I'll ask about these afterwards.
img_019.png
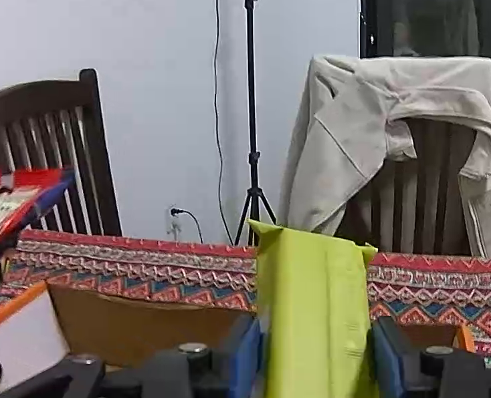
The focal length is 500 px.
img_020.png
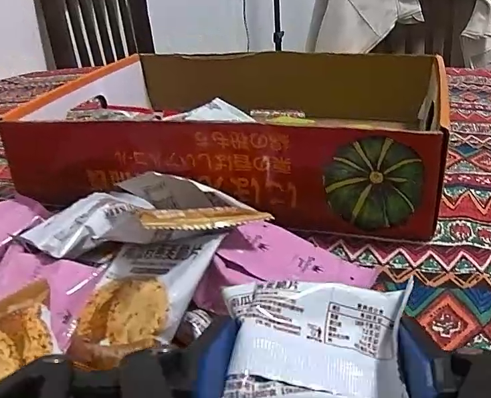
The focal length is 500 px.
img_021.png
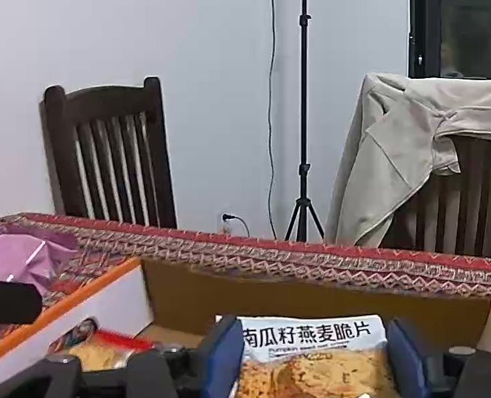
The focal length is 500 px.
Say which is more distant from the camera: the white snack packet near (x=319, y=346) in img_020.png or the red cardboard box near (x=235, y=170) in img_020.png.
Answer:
the red cardboard box
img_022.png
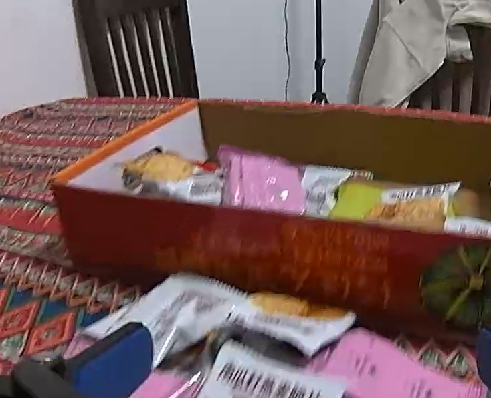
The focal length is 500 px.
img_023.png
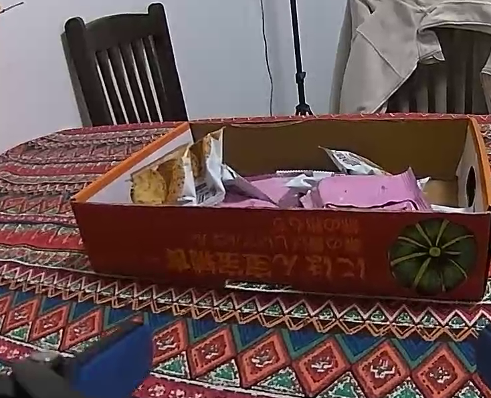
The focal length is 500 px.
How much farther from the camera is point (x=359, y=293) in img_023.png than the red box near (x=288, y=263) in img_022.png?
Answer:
5.4 centimeters
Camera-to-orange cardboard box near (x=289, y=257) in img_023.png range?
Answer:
34.2 centimeters
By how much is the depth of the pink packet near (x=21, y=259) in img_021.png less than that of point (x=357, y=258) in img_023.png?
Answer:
10.8 centimeters
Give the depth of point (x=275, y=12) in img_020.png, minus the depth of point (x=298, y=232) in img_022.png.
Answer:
158.0 centimeters
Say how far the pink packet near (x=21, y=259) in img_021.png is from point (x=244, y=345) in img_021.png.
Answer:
13.9 centimeters
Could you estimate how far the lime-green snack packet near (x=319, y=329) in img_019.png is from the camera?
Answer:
13.1 centimeters
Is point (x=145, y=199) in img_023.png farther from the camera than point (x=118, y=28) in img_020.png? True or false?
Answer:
false
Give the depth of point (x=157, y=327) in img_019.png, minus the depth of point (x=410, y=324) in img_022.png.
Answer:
9.0 centimeters
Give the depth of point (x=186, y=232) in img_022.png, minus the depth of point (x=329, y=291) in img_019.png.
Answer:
15.6 centimeters
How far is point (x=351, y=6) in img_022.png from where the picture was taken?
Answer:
178.1 centimeters
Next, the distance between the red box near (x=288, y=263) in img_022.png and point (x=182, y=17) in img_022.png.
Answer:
111.8 centimeters
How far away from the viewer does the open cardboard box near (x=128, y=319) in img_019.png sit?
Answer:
36.6 centimeters
